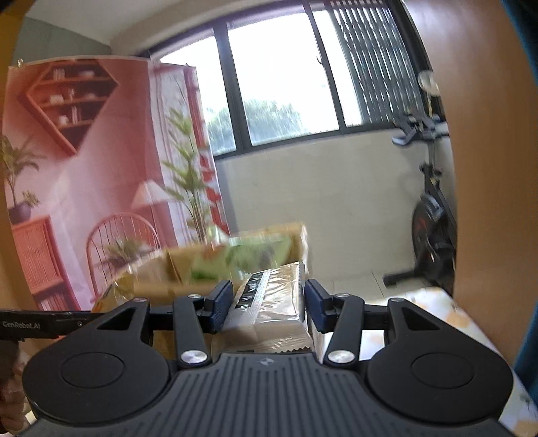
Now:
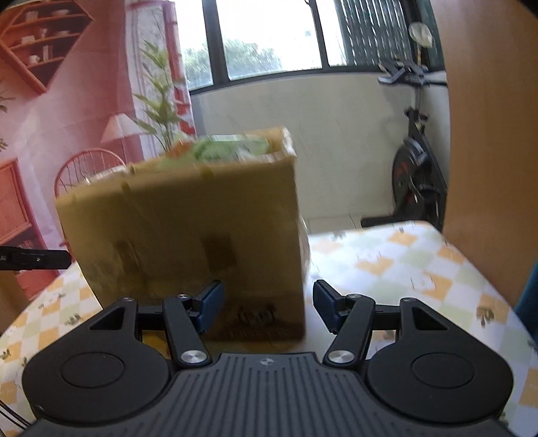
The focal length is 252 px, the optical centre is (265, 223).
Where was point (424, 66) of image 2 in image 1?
[435, 116]
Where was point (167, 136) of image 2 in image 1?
[194, 204]
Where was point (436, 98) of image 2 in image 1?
[449, 148]
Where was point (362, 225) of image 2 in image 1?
[385, 283]
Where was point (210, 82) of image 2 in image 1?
[233, 147]
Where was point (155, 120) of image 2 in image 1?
[182, 187]
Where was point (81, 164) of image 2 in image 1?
[112, 227]
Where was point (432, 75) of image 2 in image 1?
[443, 125]
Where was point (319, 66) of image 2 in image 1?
[337, 127]
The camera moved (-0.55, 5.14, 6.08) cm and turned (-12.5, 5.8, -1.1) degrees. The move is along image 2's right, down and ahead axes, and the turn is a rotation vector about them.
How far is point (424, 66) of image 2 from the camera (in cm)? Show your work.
Same point in image 1: (435, 116)
Lens distortion: too large to triangulate
Estimated depth ≈ 120.1 cm
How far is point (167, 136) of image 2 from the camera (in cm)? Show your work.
Same point in image 1: (194, 204)
Lens distortion: too large to triangulate
Estimated depth ≈ 124.5 cm
